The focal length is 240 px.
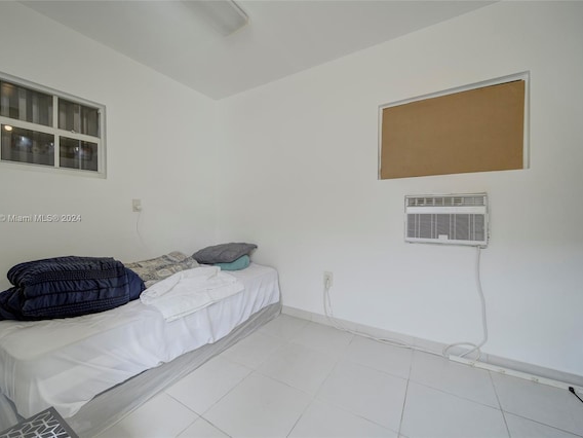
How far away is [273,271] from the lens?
244 centimetres

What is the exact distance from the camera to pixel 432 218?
184cm

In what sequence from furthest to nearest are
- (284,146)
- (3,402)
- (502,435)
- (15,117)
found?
(284,146), (15,117), (502,435), (3,402)

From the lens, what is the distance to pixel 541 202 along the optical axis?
1600 millimetres

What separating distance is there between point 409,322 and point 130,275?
2090 millimetres

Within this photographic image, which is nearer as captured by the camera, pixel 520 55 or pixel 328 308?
pixel 520 55

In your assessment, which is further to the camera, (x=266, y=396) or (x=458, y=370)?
(x=458, y=370)

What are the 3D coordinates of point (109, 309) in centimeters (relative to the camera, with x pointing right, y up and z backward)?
(-107, -53, -133)

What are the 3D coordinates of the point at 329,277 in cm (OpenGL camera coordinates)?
(35, -55, -228)

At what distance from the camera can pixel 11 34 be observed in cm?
151

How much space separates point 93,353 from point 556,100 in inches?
116

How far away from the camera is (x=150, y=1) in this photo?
1568mm

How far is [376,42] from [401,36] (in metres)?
0.19

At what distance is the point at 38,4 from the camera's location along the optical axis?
5.09ft

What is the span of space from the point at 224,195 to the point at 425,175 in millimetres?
2154

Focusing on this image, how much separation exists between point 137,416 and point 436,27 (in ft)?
10.4

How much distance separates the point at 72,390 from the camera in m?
0.99

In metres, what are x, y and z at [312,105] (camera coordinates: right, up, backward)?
(0.19, 1.11, -2.36)

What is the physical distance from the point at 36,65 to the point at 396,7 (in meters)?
2.59

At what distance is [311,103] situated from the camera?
2367mm

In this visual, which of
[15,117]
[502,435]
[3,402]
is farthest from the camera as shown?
[15,117]

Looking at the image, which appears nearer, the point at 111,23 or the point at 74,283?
the point at 74,283

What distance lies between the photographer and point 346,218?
220 cm
